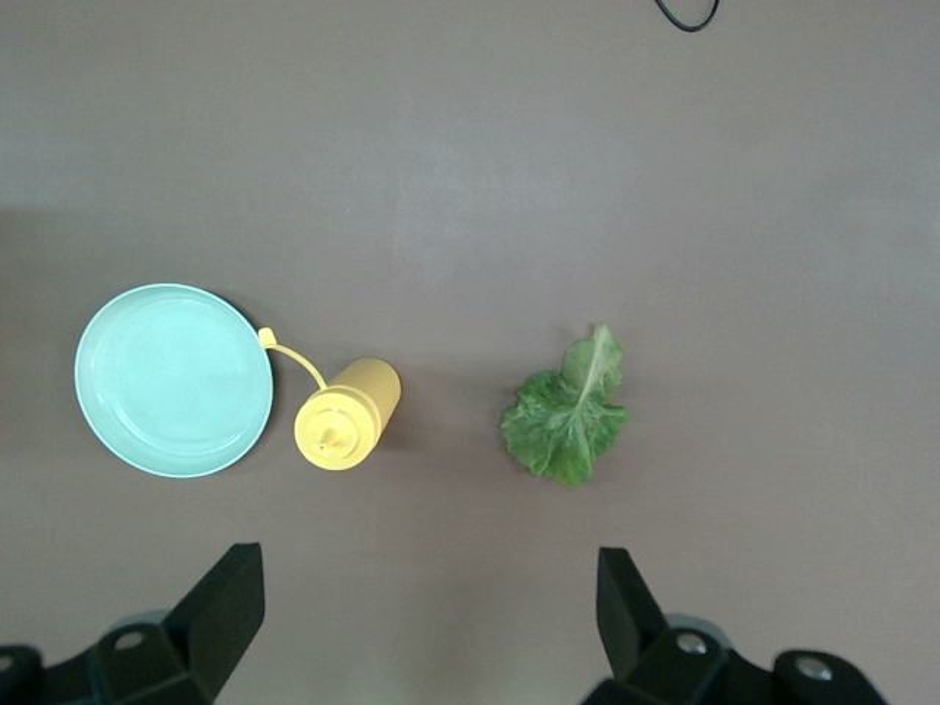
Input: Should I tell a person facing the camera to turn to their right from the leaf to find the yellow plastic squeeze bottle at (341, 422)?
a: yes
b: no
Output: a
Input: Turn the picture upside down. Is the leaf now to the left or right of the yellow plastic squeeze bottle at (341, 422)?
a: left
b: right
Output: a
